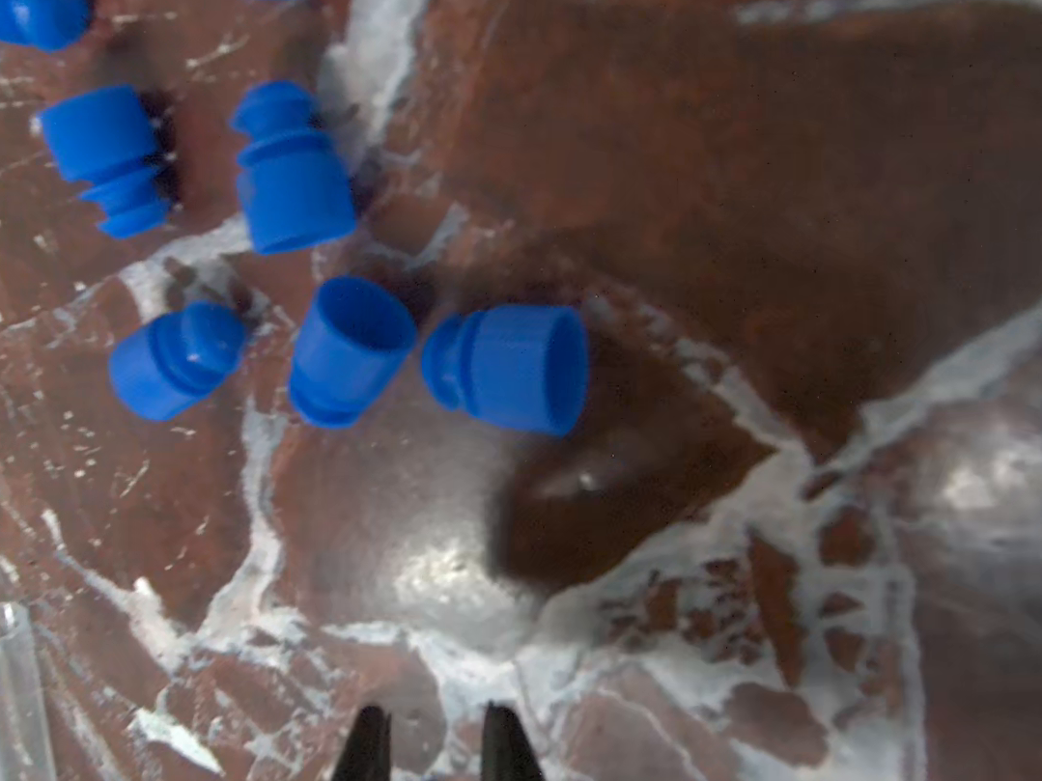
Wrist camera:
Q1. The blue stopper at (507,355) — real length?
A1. 2.3 centimetres.

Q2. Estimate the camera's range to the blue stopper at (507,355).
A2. Roughly 8.1 centimetres from the viewpoint.

